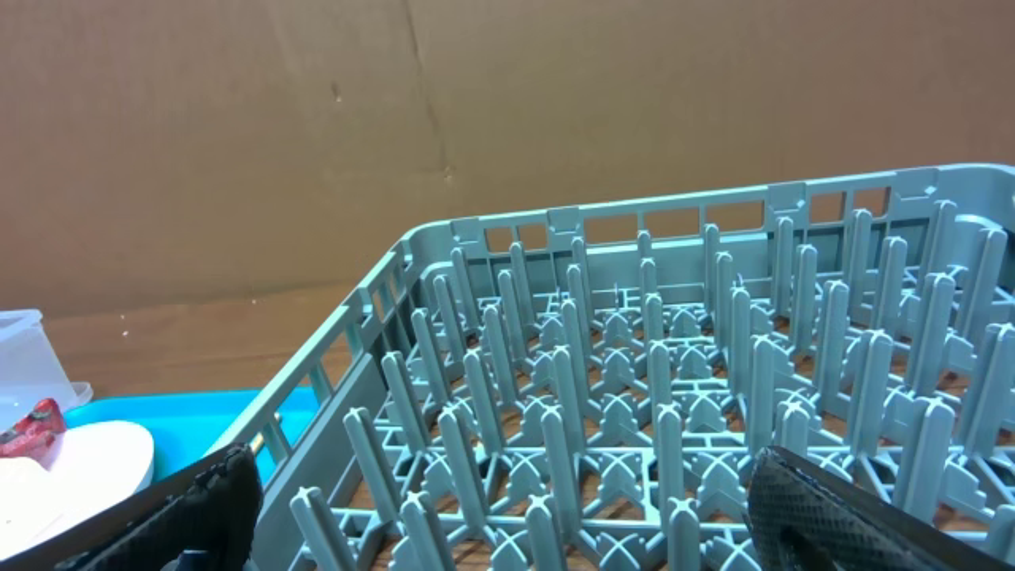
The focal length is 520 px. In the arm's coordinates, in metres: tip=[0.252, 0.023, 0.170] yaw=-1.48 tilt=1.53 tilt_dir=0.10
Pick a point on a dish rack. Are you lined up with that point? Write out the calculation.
Dish rack: at (573, 381)
Where the gripper would land, going straight down: below the image
Gap right in the image ≈ 0.020 m
Gap up in the image ≈ 0.171 m
Image right, in the arm's axes = (cos(yaw), sin(yaw)) = (cos(-1.48), sin(-1.48)) = (0.091, -0.996)
Image up, in the arm's axes = (-sin(yaw), cos(yaw)) = (0.996, 0.091)
Move = gap right × image right + gap up × image up = 0.020 × (0.091, -0.996) + 0.171 × (0.996, 0.091) = (0.172, -0.004) m
Target = tip + move = (0.252, 0.023) + (0.172, -0.004) = (0.424, 0.019) m
Length of the move = √(0.172² + (-0.004)²) = 0.172 m
Lined up (within 0.02 m)? 0.172 ≥ 0.02, so no
